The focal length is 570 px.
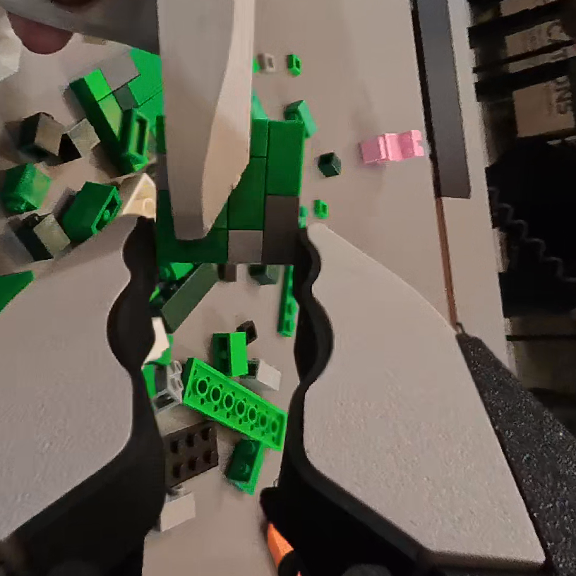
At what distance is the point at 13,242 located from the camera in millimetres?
144

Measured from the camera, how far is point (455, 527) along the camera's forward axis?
68mm

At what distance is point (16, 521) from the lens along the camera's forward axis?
62mm

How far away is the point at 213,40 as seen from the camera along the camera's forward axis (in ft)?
0.301

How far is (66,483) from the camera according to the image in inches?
2.61

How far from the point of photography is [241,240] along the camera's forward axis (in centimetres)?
12.7

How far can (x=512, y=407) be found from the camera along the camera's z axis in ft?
0.278

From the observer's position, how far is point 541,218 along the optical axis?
1637 mm

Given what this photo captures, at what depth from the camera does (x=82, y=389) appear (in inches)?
3.11
